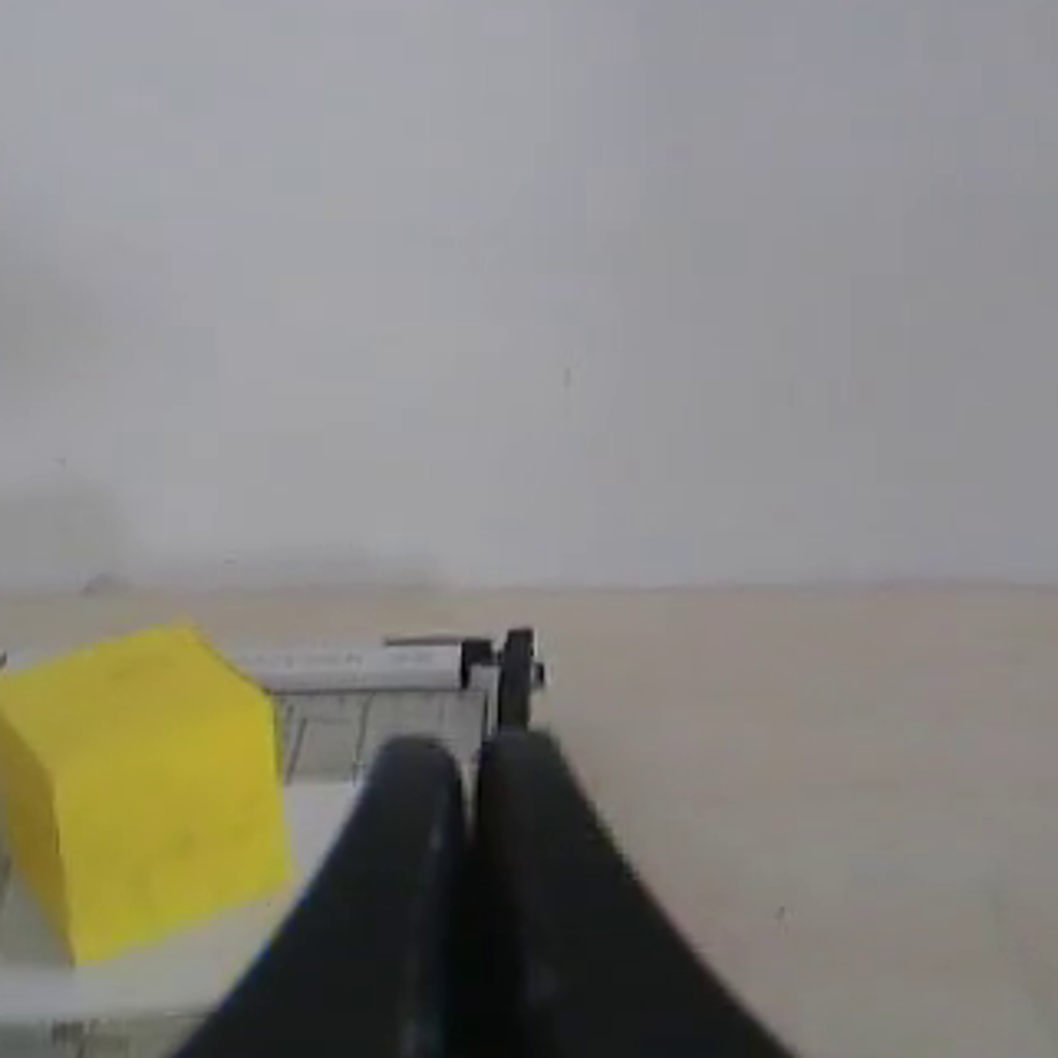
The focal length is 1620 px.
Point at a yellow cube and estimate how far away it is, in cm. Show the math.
Location: (133, 746)
Opposite edges: (99, 643), (186, 923)
Apparent span = √((186 − 99)² + (923 − 643)²) = 293 px
Real span ≈ 8.2 cm
Depth = focal length × real span / apparent span = 1620 × 8.2 / 293 = 45.3 cm
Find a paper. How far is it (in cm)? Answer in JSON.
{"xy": [31, 980], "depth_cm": 42.1}
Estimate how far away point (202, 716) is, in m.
0.428
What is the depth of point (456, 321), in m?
0.675
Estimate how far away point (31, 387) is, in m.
0.704
